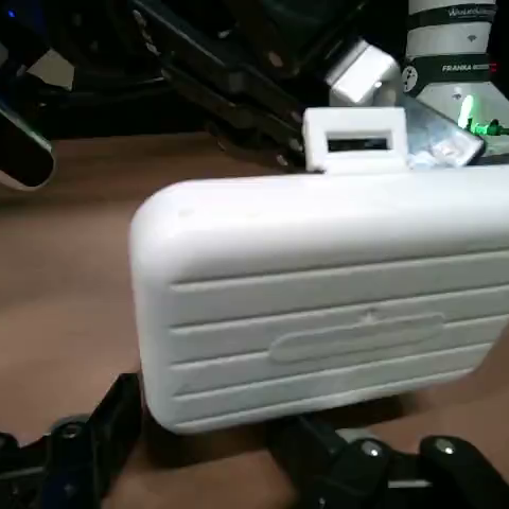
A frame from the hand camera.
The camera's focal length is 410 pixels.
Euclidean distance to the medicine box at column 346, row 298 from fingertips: 8 cm
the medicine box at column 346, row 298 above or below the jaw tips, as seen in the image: above
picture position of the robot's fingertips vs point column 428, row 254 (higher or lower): lower
